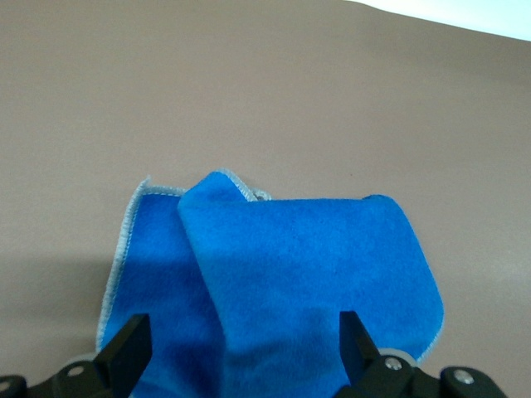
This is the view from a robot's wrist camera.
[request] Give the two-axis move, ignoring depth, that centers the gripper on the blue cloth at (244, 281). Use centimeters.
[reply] Shift 0.0 cm left and 2.1 cm up.
